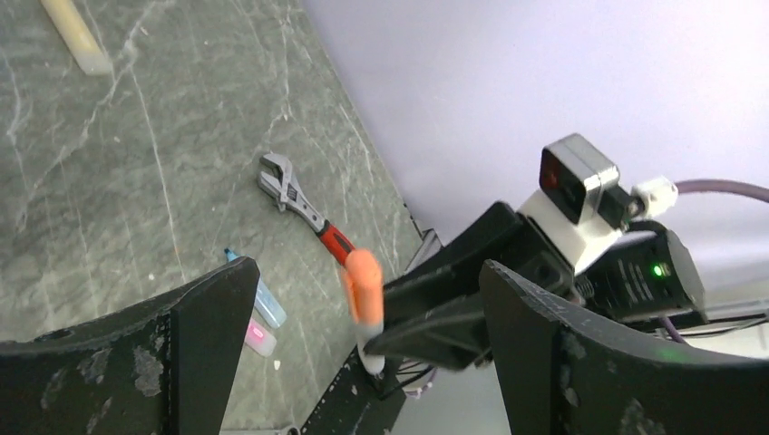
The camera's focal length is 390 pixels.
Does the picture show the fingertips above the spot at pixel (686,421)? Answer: Yes
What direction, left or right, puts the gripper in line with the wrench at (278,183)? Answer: Left
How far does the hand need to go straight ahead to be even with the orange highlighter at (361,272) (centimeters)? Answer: 1.9 centimeters
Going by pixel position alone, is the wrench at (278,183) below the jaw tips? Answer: No
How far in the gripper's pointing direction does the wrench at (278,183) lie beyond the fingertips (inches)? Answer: 10.3 inches
